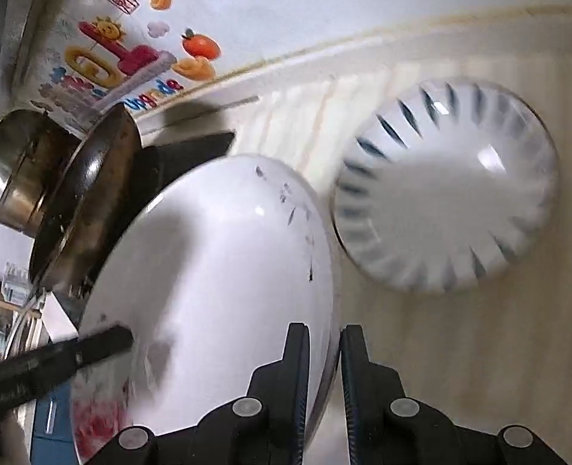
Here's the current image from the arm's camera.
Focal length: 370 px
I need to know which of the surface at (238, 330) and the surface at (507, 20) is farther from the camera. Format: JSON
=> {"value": "surface at (507, 20)"}
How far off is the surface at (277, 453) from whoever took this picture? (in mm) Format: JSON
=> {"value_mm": 67}
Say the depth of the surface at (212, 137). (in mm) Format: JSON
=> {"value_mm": 540}
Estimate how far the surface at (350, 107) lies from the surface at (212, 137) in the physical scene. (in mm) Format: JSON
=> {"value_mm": 244}
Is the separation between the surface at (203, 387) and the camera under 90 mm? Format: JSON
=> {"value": false}
